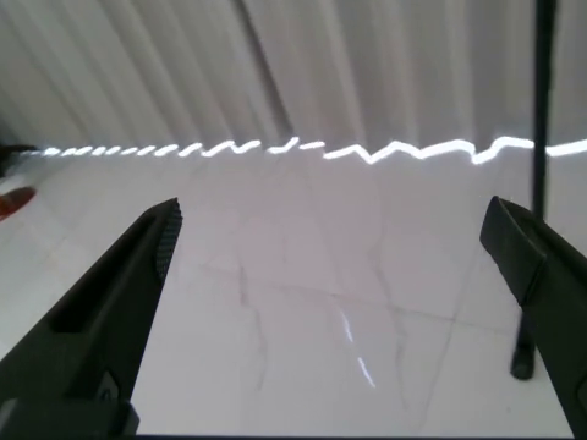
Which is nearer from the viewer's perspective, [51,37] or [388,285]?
[388,285]

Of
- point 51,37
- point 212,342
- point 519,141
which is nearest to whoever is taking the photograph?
point 212,342

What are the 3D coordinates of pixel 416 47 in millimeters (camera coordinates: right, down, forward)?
(380, -536, 1221)

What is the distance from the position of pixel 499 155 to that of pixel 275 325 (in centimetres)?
86.8

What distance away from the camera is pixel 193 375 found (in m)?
0.905

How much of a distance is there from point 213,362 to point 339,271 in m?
0.401

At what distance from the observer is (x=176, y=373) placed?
0.925m

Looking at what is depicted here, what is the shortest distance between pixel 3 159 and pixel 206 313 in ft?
8.514

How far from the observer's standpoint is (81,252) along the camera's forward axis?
1.524 meters

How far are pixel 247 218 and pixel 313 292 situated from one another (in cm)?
46.7

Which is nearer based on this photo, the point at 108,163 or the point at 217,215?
the point at 217,215

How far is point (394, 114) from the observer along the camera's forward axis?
1.414m

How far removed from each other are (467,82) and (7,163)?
288.0cm

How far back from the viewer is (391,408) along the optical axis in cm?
73.5

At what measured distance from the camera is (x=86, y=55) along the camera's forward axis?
193.0cm

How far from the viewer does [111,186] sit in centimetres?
191.8

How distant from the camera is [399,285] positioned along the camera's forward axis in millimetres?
995

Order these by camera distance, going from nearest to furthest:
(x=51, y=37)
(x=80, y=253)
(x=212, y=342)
(x=212, y=342), (x=80, y=253), (x=51, y=37)

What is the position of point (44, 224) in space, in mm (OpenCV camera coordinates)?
(-1135, 20, 1815)

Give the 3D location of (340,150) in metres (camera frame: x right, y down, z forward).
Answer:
(0.180, -0.267, 1.536)

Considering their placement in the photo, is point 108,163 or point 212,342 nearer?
point 212,342

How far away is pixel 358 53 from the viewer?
1.316 metres

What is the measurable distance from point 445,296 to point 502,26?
2.513 feet
